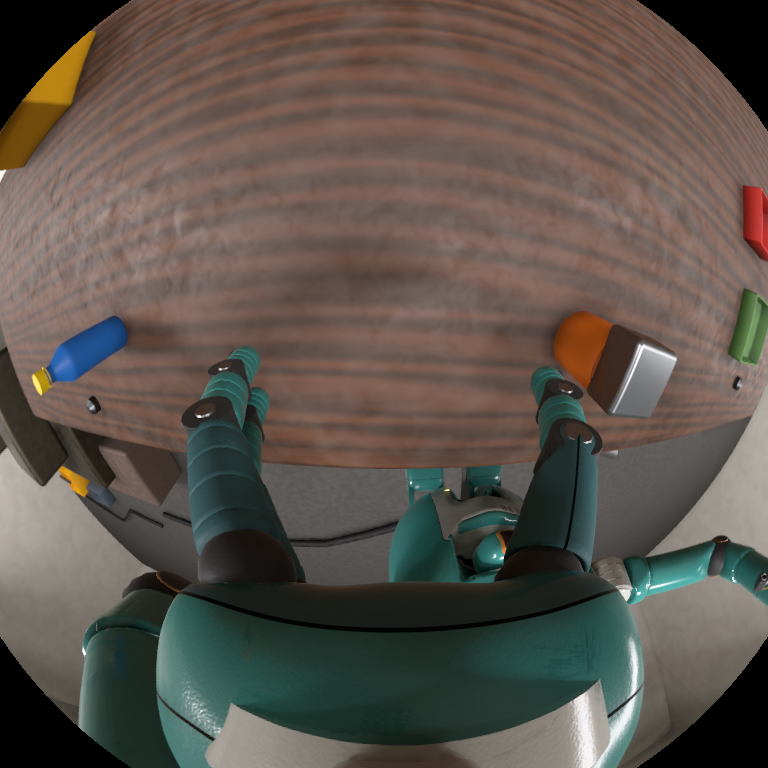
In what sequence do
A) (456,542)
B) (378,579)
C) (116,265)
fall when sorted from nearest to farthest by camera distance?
1. (116,265)
2. (456,542)
3. (378,579)

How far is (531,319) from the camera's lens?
310mm

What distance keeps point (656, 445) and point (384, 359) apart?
9.212ft

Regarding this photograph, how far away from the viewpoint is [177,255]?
272mm

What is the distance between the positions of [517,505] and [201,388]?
63.7cm

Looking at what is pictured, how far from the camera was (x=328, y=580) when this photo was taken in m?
2.681

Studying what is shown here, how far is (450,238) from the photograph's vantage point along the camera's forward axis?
0.884 ft

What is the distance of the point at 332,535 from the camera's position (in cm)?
207.5

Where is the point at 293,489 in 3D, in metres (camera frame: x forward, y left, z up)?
(1.774, 0.633, -0.738)

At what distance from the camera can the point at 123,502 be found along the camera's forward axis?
2.366 m

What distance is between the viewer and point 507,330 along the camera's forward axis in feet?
1.048

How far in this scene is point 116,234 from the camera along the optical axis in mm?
241

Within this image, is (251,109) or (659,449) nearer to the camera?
(251,109)

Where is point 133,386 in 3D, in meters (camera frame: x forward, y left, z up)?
(0.378, 0.480, -0.005)

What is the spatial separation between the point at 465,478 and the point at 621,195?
2.622ft

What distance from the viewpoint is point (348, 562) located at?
235.6 centimetres

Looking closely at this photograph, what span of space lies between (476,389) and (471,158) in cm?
29.1

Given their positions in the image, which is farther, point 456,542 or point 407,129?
point 456,542

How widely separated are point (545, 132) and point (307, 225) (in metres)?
0.310

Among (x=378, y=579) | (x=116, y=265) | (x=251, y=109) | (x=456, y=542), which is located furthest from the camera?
(x=378, y=579)

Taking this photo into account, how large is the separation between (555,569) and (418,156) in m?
0.335

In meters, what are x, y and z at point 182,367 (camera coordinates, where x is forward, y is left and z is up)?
(0.356, 0.317, 0.026)

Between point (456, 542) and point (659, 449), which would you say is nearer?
point (456, 542)
